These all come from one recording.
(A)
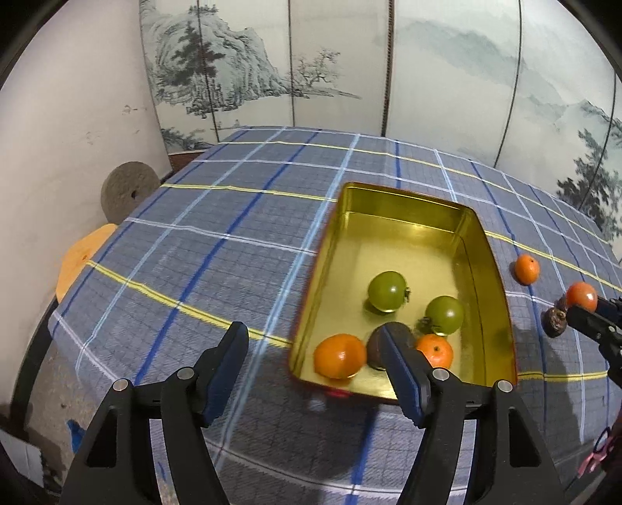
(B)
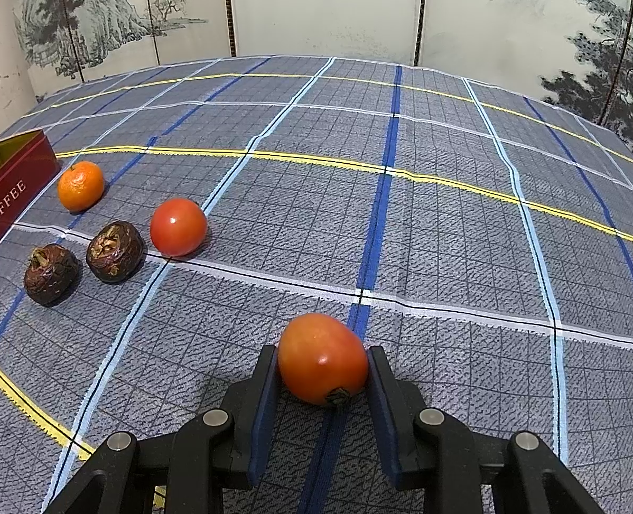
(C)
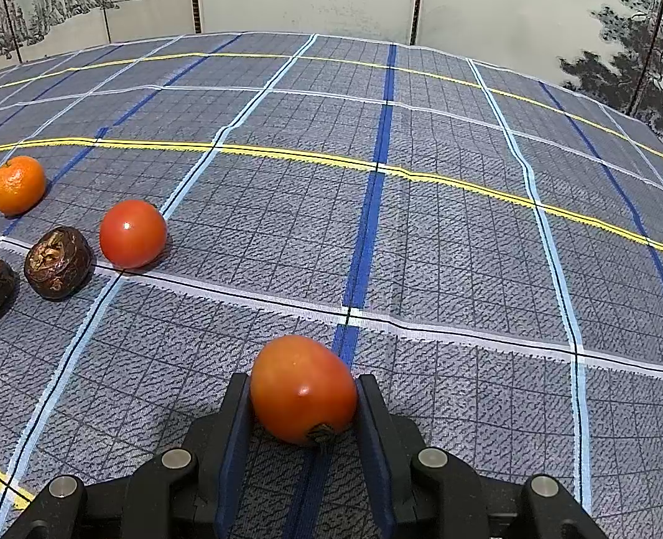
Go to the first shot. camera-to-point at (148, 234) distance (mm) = 305
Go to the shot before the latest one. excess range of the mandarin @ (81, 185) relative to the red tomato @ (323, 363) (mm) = 89
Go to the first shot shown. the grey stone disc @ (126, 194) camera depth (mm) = 1127
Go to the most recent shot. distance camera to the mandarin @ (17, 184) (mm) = 169
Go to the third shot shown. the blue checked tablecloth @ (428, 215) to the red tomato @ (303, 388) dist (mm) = 129
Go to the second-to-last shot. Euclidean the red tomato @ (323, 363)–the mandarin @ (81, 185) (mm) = 213
